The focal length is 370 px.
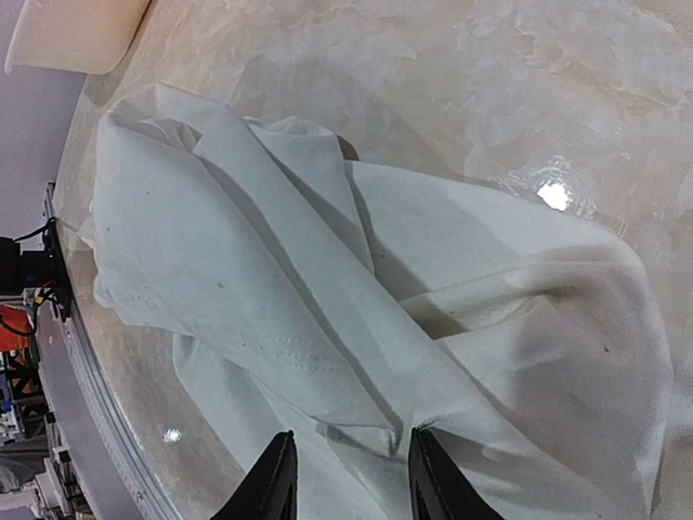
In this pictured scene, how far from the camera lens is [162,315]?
0.484 feet

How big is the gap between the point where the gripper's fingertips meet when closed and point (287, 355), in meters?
0.032

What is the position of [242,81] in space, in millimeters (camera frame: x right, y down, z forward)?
(-71, -117, 219)

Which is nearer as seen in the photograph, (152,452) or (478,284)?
(478,284)

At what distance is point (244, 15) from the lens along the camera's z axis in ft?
0.731

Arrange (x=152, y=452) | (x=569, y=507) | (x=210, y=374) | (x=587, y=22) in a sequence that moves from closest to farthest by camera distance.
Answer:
(x=569, y=507)
(x=587, y=22)
(x=210, y=374)
(x=152, y=452)

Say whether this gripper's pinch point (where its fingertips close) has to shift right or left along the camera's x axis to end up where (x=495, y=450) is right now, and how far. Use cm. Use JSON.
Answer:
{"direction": "right", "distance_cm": 4.0}

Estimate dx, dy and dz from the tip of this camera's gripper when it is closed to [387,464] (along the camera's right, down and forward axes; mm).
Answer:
(11, 10, 8)

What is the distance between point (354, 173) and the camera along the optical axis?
0.169 meters

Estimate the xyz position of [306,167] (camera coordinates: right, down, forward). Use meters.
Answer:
(-0.017, -0.038, 0.151)

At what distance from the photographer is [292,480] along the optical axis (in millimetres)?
85

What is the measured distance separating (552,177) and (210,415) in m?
0.187

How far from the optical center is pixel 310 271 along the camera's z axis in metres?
0.114

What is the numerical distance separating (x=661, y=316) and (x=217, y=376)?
0.190 metres

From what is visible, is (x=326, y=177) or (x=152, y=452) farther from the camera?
(x=152, y=452)

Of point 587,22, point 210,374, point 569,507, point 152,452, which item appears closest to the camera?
point 569,507

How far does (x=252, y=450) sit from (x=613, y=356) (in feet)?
0.489

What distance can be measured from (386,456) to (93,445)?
23.45 inches

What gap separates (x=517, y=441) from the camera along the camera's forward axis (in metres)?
0.088

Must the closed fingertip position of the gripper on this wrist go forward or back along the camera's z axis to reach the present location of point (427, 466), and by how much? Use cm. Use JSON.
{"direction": "back", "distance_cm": 2.1}

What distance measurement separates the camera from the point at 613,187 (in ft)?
0.362

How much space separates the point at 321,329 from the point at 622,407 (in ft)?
0.337

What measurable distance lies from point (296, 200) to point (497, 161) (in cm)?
8.0

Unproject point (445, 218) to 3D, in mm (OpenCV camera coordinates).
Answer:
(40, -17, 148)

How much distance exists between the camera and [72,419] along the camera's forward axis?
1.702 ft

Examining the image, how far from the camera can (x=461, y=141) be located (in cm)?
14.3

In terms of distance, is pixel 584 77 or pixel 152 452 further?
pixel 152 452
